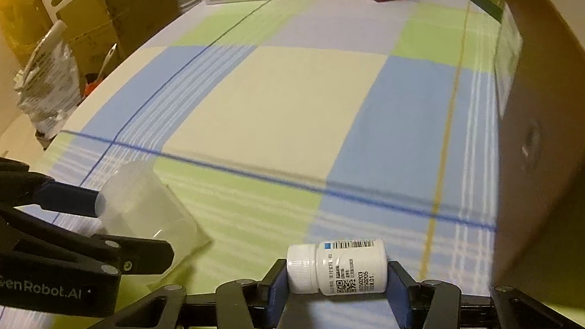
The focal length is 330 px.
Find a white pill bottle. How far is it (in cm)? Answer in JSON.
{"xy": [338, 266], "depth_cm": 13.1}
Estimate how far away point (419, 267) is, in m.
0.169
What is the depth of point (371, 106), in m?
0.252
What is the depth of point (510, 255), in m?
0.132
